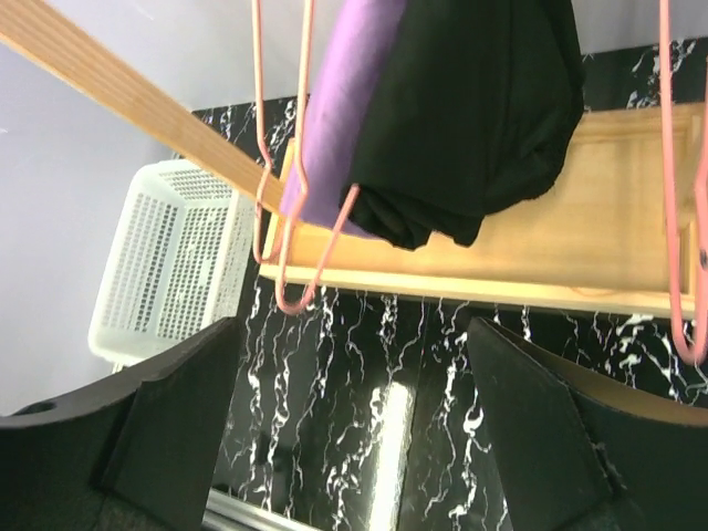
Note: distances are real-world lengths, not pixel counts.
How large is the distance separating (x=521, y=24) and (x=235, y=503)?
0.712 meters

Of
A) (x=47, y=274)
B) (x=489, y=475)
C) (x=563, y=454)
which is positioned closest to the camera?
(x=563, y=454)

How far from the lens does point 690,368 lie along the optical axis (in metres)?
0.464

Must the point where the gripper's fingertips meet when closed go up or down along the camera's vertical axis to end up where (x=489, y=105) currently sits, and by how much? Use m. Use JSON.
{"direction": "up", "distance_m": 0.156}

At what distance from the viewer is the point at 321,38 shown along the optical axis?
0.658m

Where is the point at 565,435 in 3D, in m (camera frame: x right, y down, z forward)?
(0.039, 0.031, 0.080)

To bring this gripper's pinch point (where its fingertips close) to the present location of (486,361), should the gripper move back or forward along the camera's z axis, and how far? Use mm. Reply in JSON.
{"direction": "back", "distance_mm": 19}

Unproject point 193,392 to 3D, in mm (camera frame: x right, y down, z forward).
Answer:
(-40, 30, 105)

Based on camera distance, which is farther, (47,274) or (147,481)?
(47,274)

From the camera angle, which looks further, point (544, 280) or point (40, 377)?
point (40, 377)

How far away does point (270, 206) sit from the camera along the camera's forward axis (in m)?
0.656

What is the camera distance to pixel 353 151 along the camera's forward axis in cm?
33.0

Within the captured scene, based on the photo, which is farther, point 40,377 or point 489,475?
point 40,377

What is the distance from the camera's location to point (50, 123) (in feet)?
2.533

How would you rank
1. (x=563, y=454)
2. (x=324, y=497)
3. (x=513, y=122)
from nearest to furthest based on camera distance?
(x=563, y=454), (x=513, y=122), (x=324, y=497)

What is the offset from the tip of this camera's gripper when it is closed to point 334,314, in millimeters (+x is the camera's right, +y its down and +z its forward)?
(-35, 49, 518)

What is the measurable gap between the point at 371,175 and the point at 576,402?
0.863ft

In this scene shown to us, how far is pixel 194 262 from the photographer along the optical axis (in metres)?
0.815

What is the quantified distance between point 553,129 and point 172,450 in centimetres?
40.9

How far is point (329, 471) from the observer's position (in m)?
0.605

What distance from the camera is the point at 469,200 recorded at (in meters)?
0.377

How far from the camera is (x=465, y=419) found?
54.8 centimetres

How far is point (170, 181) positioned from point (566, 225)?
0.675 metres

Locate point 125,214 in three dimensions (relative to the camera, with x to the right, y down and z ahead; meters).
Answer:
(-0.424, -0.103, 0.784)

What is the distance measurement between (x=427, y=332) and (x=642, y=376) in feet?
0.835

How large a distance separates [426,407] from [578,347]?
203 mm

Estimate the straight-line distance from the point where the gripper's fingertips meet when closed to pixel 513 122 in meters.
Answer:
0.307
